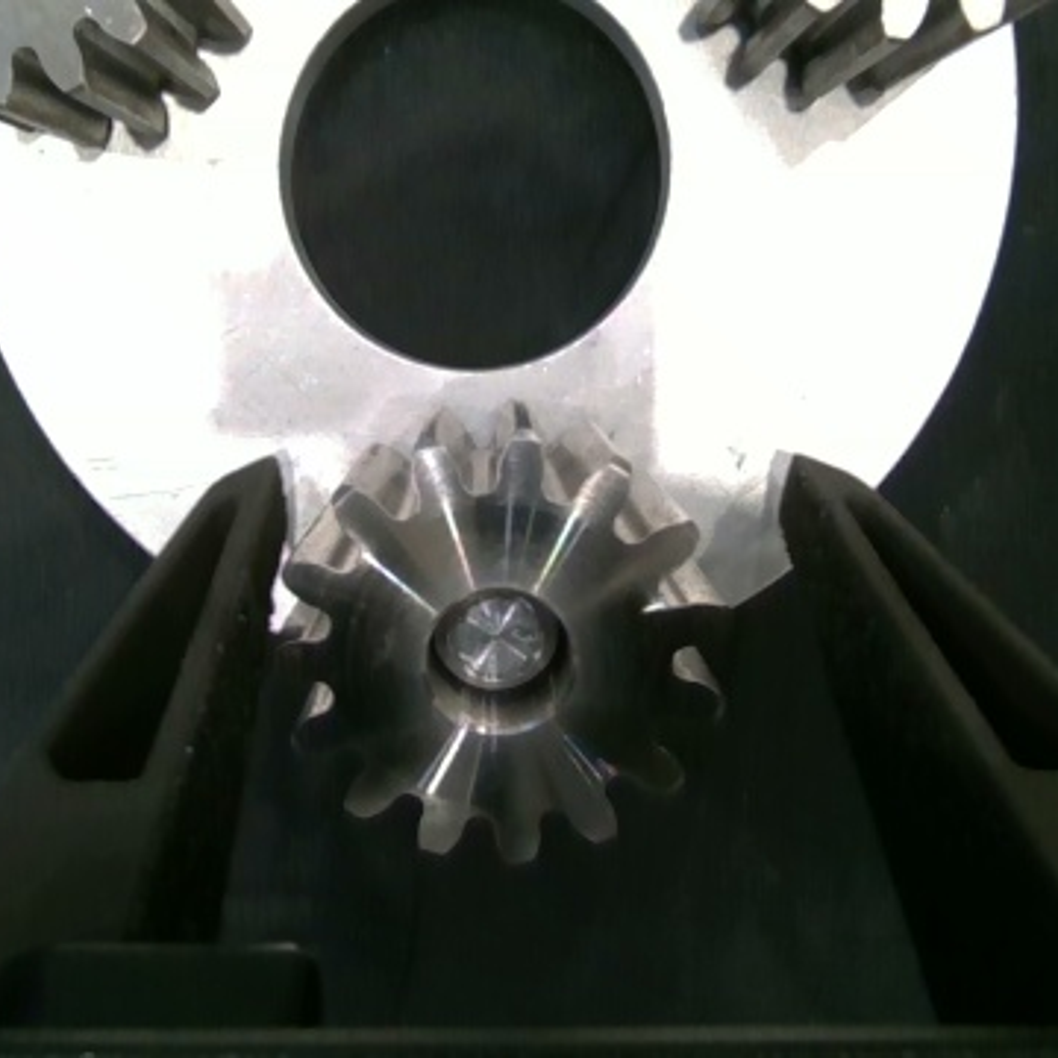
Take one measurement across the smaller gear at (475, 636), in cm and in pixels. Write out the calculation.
Real span ≈ 4.8 cm
Edges: (291, 650), (722, 618)
Apparent span = √((722 − 291)² + (650 − 618)²) = 432 px
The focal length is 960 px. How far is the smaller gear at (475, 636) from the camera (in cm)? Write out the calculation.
Distance = focal length × real span / apparent span = 960 × 4.8 / 432 = 10.7 cm
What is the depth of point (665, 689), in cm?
10.8
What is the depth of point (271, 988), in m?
0.06
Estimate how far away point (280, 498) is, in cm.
11.9
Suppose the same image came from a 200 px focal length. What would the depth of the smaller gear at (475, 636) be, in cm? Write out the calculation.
Distance = focal length × real span / apparent span = 200 × 4.8 / 432 = 2.2 cm
